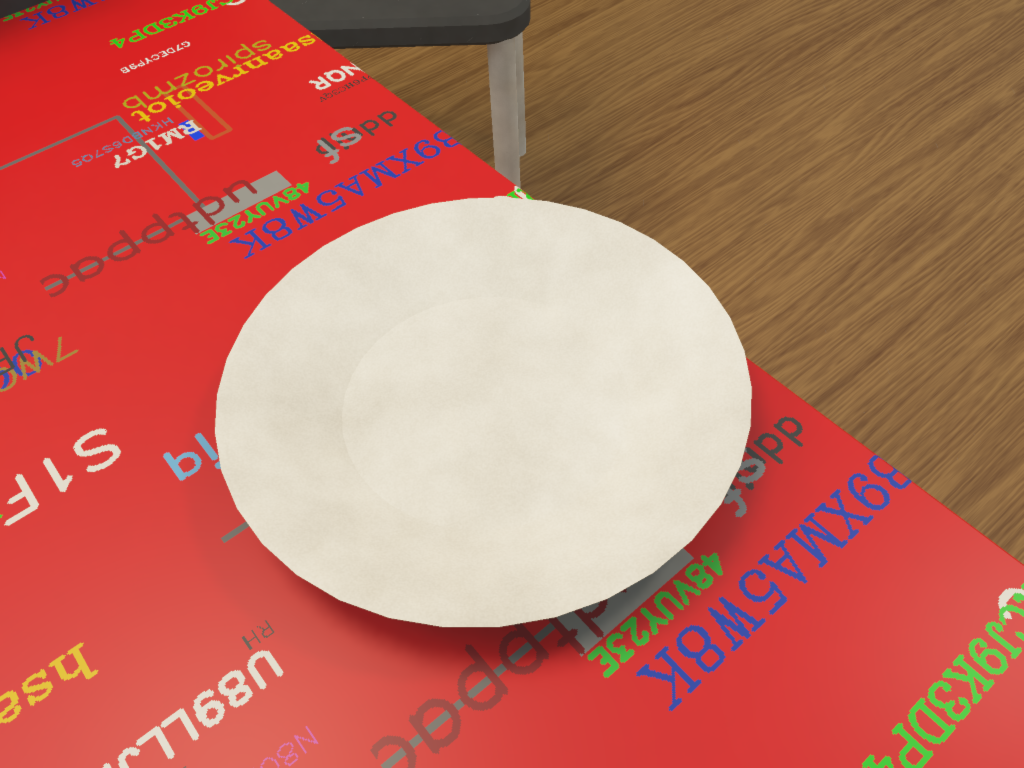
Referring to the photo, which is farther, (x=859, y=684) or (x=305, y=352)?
(x=305, y=352)

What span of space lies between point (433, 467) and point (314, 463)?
0.129 feet

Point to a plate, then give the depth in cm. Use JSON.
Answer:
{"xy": [483, 412], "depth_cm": 30.4}

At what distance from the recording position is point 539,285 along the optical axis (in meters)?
0.336

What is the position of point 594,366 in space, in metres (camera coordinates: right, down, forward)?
(0.030, -0.006, 0.314)

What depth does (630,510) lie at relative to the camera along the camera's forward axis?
0.269 m

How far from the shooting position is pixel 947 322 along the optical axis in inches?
45.99

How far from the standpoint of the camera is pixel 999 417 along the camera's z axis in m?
1.072

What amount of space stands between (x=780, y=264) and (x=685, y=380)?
1.017 metres

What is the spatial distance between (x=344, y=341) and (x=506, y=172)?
2.255 feet

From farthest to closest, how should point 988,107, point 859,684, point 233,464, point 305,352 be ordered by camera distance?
point 988,107, point 305,352, point 233,464, point 859,684

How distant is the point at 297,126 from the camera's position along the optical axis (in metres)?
0.416

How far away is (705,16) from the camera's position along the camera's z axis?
1.653 metres

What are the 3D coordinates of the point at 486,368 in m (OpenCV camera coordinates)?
(-0.009, -0.006, 0.316)

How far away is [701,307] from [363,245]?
13.1 centimetres

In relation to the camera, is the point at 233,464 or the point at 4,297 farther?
the point at 4,297

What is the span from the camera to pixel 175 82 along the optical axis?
1.452 ft

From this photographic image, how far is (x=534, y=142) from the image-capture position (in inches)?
56.64
